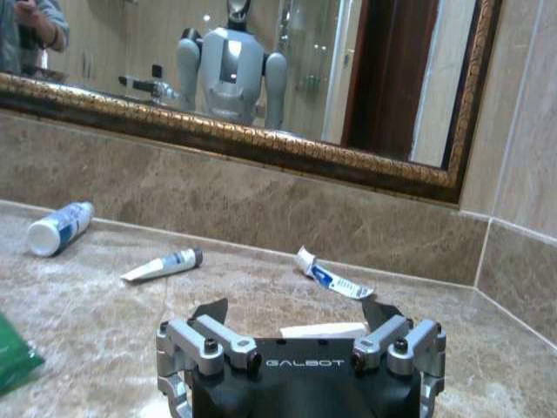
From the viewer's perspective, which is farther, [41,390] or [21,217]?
[21,217]

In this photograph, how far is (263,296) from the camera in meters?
0.405

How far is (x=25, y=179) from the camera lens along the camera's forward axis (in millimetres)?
527

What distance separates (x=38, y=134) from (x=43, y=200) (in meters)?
0.092

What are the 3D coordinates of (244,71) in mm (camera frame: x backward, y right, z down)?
(-1282, -163, -486)

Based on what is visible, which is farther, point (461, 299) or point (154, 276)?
point (461, 299)

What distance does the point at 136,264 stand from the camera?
16.46 inches

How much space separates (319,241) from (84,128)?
1.566 feet

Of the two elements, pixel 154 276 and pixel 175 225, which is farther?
pixel 175 225

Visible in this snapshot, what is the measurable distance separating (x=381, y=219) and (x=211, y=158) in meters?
0.356

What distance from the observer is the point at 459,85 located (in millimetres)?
561

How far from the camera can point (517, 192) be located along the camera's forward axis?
541 millimetres

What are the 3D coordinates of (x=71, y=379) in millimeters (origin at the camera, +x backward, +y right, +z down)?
(-219, -163, 96)

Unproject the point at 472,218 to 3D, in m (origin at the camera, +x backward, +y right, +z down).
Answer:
(-0.592, 0.402, 0.005)

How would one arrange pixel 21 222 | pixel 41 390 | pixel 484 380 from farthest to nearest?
1. pixel 21 222
2. pixel 484 380
3. pixel 41 390

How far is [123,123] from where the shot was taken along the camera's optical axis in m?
0.521

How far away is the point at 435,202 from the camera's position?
0.590 meters

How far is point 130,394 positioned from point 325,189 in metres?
0.431

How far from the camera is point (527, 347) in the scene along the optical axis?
0.419m

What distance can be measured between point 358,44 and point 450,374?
1.572m

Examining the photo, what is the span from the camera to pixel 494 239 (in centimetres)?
57.5

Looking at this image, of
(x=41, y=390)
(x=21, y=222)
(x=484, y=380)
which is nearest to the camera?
(x=41, y=390)

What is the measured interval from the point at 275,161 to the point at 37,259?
0.380 m
